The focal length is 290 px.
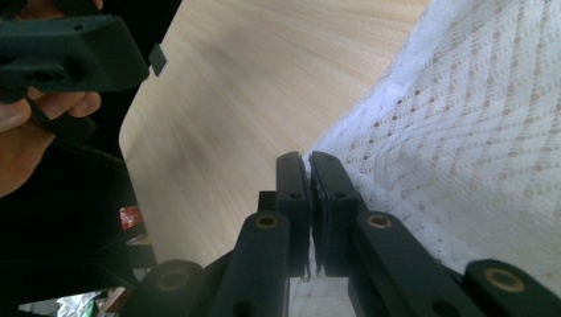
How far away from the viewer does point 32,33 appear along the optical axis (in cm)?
8.5

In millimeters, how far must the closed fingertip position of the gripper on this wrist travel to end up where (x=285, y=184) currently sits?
31

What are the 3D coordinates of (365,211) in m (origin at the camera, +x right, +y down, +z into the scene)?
(0.022, 0.014, 0.072)

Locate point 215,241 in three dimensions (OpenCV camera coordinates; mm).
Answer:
(-43, 55, 190)

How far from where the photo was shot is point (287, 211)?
7.5cm

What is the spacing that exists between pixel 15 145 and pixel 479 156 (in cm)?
21.9

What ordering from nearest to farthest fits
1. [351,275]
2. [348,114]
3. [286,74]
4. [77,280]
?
1. [351,275]
2. [348,114]
3. [286,74]
4. [77,280]

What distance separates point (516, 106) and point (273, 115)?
118 millimetres

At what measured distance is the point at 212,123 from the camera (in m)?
0.22

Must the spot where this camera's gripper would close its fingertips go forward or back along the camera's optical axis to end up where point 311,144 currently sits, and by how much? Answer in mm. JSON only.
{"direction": "forward", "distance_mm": 39}

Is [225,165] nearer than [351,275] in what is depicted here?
No

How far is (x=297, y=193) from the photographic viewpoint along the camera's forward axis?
78 mm

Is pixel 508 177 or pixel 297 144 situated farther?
pixel 297 144

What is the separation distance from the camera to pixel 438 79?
0.11 meters

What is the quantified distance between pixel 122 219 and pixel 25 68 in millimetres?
1538

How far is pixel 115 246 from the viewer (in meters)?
1.30

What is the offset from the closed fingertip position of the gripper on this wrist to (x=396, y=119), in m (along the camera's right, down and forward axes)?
(0.039, -0.023, 0.007)

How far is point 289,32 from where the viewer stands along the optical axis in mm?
183

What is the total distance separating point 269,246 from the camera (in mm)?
60

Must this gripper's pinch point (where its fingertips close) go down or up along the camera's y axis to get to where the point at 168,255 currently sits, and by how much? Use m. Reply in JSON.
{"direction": "down", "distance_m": 0.071}

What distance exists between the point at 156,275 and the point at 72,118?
172mm

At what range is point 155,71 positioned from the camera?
325 mm

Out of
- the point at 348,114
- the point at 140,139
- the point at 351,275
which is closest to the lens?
the point at 351,275

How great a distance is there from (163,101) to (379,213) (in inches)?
10.97

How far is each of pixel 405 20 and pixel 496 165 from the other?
0.08 m

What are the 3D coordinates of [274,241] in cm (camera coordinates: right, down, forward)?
(-0.1, 1.8, 6.2)
